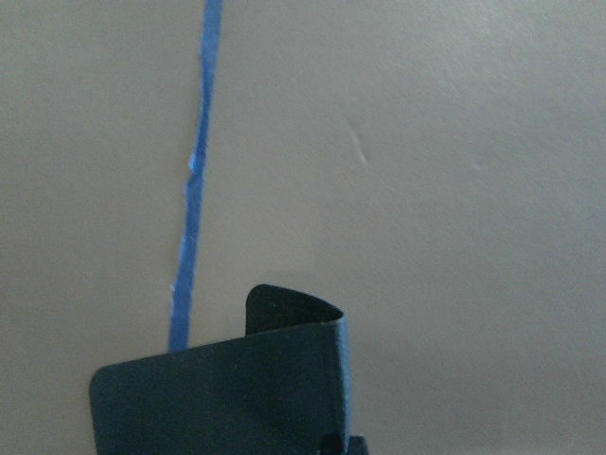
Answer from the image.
depth of the spot at x=204, y=402 15.0 centimeters
Find the distance between the spot at x=282, y=221 and the camera. 19.1 centimeters
I need to know which is nearer the camera, the spot at x=163, y=249 or the spot at x=450, y=378. the spot at x=450, y=378
depth check: the spot at x=311, y=178 vs the spot at x=107, y=113, which is farther the spot at x=107, y=113
Kindly provide the distance between the spot at x=311, y=178 and the spot at x=163, y=249. 7.9 centimeters
What is the true 3D distance from the spot at x=282, y=221 to the spot at x=204, y=402? 7.9 centimeters
How far apart are the spot at x=450, y=378 and the spot at x=332, y=269 in real space, point to point? 6.1 centimeters
How far away from the viewer does the spot at x=332, y=269 sit? 18.3 centimeters
